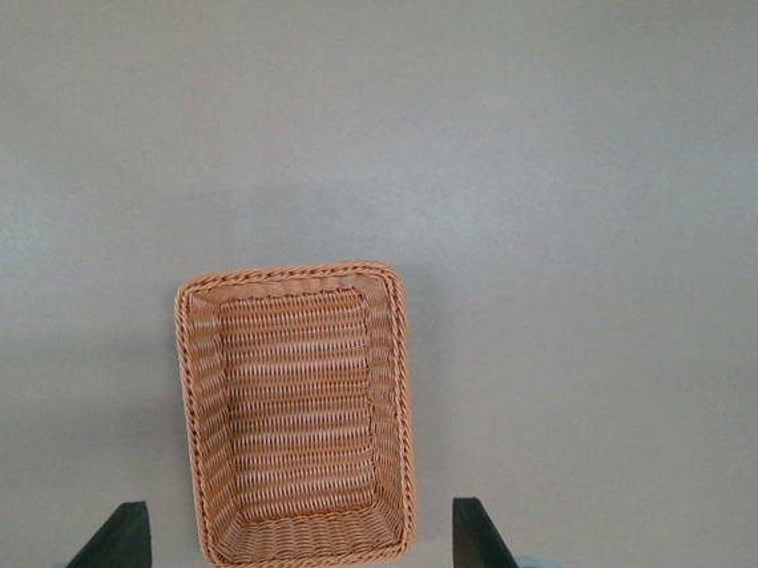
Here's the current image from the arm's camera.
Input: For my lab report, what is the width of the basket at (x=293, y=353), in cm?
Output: Just about 24.3 cm.
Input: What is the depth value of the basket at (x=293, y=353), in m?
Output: Somewhere near 0.612 m.
